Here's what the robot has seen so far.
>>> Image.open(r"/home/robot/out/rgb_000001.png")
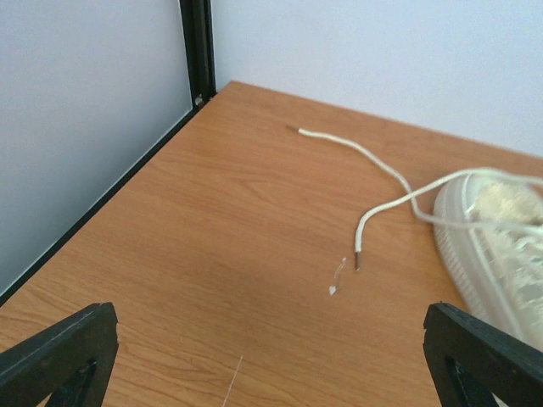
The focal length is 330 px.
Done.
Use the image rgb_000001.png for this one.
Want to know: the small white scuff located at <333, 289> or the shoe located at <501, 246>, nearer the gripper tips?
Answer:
small white scuff
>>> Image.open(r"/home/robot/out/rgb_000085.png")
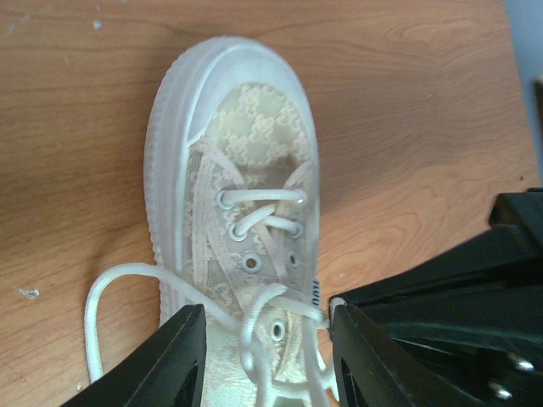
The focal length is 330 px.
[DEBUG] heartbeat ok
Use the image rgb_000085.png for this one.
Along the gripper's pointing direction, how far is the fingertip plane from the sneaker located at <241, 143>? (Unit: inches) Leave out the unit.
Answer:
3.9
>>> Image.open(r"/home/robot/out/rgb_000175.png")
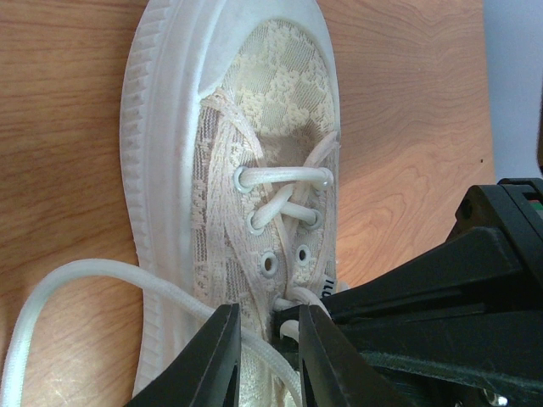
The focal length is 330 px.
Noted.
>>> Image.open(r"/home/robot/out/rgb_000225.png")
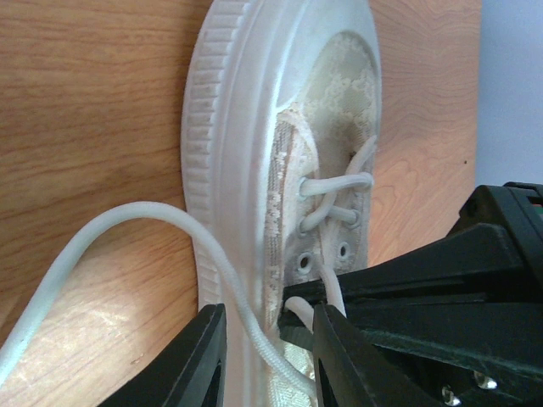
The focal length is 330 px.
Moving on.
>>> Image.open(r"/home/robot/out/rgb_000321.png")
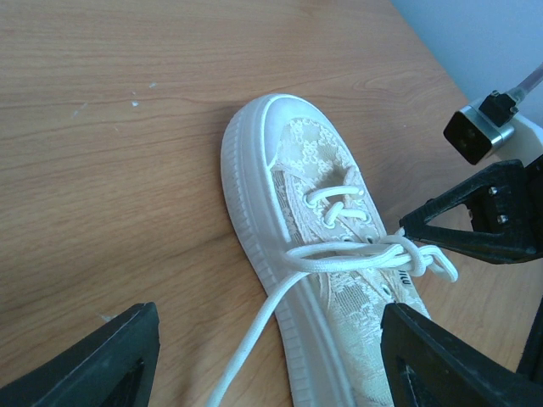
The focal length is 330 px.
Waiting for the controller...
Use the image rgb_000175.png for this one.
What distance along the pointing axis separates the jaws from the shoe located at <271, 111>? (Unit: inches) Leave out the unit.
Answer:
2.8
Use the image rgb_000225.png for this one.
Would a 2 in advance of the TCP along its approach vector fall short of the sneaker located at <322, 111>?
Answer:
yes
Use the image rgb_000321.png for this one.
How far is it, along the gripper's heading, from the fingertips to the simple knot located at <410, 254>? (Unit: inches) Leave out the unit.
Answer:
2.8
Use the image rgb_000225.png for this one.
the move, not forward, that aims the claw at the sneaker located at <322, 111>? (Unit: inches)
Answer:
right 0.9, up 1.9
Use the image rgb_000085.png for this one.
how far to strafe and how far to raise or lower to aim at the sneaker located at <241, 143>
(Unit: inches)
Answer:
left 0.6, up 1.1
